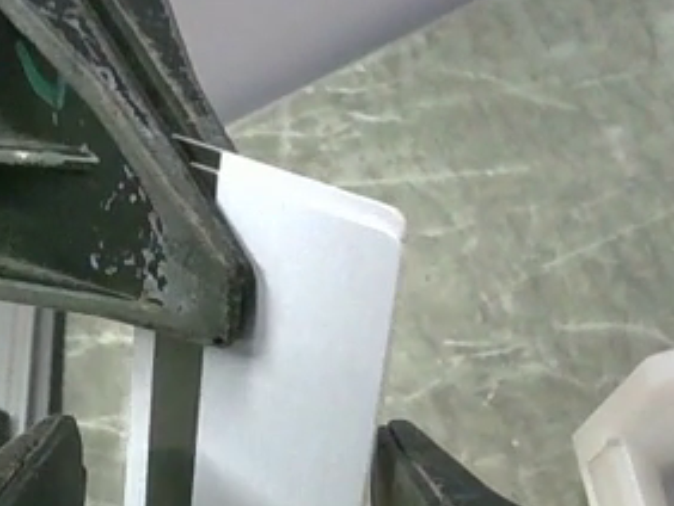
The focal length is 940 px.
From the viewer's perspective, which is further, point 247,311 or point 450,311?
point 450,311

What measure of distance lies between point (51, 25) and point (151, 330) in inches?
1.92

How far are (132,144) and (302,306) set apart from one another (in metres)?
0.04

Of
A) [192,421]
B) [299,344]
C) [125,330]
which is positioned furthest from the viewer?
[125,330]

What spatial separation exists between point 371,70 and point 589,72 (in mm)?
139

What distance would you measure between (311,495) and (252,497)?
14 millimetres

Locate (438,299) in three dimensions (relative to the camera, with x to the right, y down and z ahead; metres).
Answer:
(0.051, 0.024, 0.481)

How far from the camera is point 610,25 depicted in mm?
517

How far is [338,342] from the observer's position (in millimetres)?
121

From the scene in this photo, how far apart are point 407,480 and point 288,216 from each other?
3.8 cm

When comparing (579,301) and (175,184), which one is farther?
(579,301)

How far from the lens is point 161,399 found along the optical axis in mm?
153

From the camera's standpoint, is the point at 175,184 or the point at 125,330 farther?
the point at 125,330

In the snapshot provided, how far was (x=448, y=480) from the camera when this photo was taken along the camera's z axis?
0.358 feet

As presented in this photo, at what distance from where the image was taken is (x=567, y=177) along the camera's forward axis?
1.579ft

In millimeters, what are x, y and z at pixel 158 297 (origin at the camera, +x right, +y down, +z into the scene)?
(-26, 7, 138)

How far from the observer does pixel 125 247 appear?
14.1cm

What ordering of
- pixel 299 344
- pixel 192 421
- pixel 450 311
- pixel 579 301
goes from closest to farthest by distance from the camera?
1. pixel 299 344
2. pixel 192 421
3. pixel 579 301
4. pixel 450 311

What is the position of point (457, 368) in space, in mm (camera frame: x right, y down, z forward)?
(57, 56, 455)

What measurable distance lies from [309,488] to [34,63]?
81 millimetres

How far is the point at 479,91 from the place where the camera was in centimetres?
53.8

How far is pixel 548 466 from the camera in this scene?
16.13 inches

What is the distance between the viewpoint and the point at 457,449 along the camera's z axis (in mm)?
433
